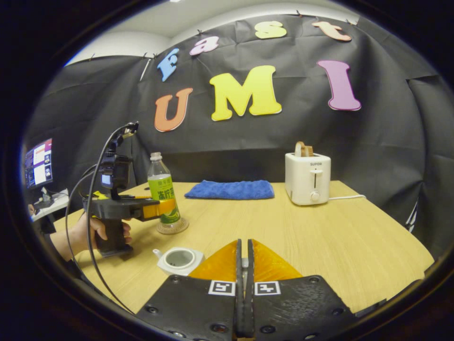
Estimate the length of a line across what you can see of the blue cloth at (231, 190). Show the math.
Physical span ≈ 34.3 cm
Opposite edges: (190, 190), (273, 190)
Span in the image = 273 - 190 = 83 px
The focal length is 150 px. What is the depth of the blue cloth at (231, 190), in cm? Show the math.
Depth = focal length * physical span / span in the image = 150 * 34.3 / 83 = 62.0 cm
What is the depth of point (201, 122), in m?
0.72
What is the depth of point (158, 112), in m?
0.80
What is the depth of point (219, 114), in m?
0.69
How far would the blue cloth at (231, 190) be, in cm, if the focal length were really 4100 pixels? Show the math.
Depth = focal length * physical span / span in the image = 4100 * 34.3 / 83 = 1694.3 cm
